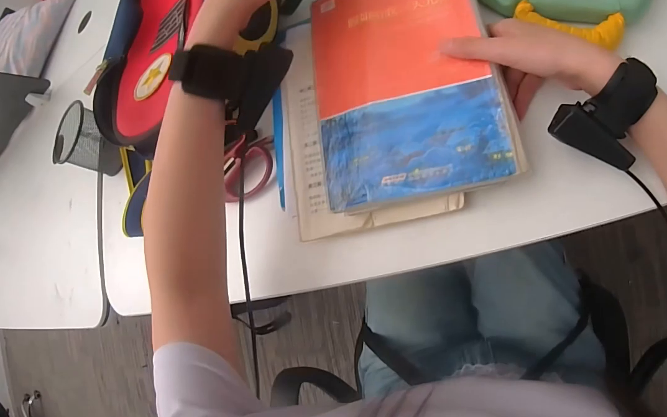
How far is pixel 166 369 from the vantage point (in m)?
0.226

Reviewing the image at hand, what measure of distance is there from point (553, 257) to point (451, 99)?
320 mm

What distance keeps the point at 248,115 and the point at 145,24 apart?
31.2 cm

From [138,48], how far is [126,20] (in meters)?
0.062

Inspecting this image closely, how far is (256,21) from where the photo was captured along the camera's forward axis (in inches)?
14.08

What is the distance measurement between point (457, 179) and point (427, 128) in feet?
0.149

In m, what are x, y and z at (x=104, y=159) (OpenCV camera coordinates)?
(-0.368, -0.073, 0.525)

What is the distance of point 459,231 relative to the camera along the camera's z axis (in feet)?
0.972

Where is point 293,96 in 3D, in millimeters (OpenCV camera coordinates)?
(-43, -110, 370)

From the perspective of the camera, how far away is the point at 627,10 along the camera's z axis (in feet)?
0.755

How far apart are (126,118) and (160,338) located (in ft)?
0.839

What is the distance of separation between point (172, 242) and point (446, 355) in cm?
34.8

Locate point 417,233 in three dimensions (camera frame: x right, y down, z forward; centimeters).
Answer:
(6.8, 2.1, 30.8)

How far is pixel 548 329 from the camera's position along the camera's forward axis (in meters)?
0.414

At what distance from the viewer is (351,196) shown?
29.5cm

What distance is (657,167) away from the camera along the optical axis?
214 mm

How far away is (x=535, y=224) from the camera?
276 millimetres

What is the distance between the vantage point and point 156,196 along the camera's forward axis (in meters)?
0.261
